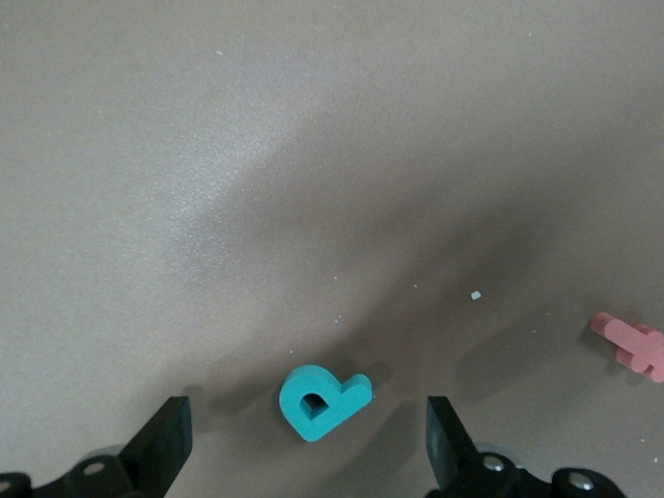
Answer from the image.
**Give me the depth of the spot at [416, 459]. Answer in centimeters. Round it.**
16 cm from the camera.

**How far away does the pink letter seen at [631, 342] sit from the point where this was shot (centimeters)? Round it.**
It's 15 cm away.

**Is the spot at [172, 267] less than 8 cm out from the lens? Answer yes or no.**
no

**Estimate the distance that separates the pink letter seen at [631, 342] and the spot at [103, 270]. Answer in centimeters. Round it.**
~20 cm

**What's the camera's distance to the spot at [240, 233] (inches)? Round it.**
6 in or so.

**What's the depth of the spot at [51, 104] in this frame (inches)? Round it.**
Roughly 5 in.

